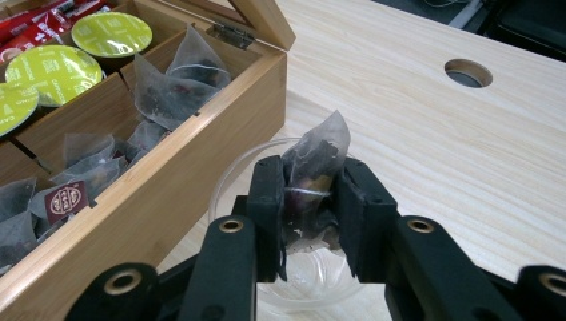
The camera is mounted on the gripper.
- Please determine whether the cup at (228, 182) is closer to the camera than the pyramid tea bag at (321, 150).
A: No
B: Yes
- A
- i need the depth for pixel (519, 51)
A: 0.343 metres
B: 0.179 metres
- A
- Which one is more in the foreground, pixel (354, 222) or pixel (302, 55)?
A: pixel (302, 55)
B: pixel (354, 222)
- B
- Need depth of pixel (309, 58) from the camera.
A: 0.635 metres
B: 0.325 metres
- B
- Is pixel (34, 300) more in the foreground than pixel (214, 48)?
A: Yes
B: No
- A
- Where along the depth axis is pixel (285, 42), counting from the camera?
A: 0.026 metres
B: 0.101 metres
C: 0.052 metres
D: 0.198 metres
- D
